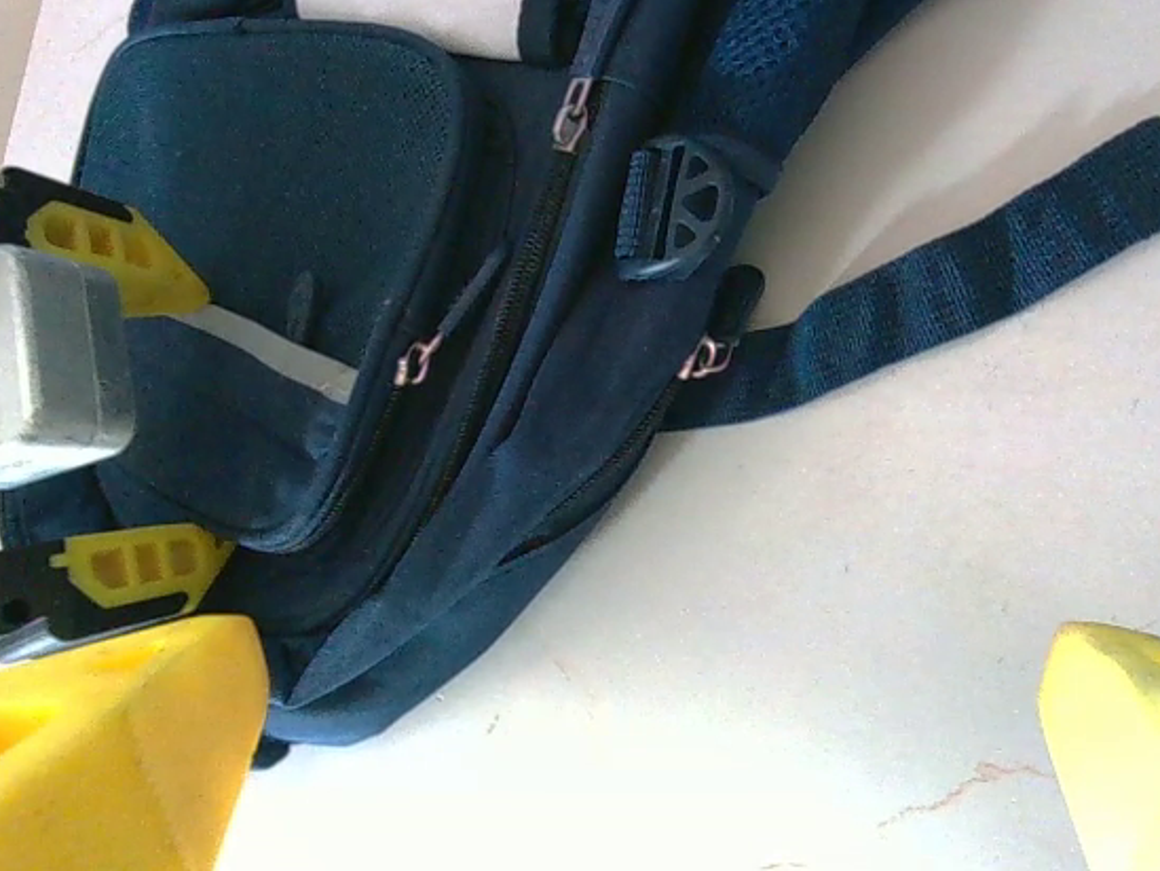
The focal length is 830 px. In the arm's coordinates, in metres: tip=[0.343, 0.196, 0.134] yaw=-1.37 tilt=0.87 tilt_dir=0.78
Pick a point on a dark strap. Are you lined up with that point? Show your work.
Dark strap: at (1142, 184)
Where the gripper would land if lowered vertically: (934, 609)
Error right in the image ≈ 0.053 m
Error up in the image ≈ 0.091 m
Image right, in the arm's axes = (cos(yaw), sin(yaw)) = (cos(-1.37), sin(-1.37)) = (0.199, -0.980)
Image up, in the arm's axes = (-sin(yaw), cos(yaw)) = (0.980, 0.199)
Move = error right × image right + error up × image up = 0.053 × (0.199, -0.980) + 0.091 × (0.980, 0.199) = (0.100, -0.034) m
Target = tip + move = (0.343, 0.196) + (0.100, -0.034) = (0.443, 0.162) m
Distance to move = √(0.100² + (-0.034)²) = 0.106 m
Lined up (within 0.02 m)? 0.106 ≥ 0.02, so no
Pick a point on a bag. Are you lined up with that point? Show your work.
Bag: at (461, 115)
Where the gripper would land if lowered vertically: (934, 609)
Error right in the image ≈ -0.094 m
Error up in the image ≈ 0.124 m
Image right, in the arm's axes = (cos(yaw), sin(yaw)) = (cos(-1.37), sin(-1.37)) = (0.199, -0.980)
Image up, in the arm's axes = (-sin(yaw), cos(yaw)) = (0.980, 0.199)
Move = error right × image right + error up × image up = -0.094 × (0.199, -0.980) + 0.124 × (0.980, 0.199) = (0.103, 0.117) m
Target = tip + move = (0.343, 0.196) + (0.103, 0.117) = (0.446, 0.313) m
Distance to move = √(0.103² + 0.117²) = 0.156 m
Lined up (within 0.02 m)? 0.156 ≥ 0.02, so no
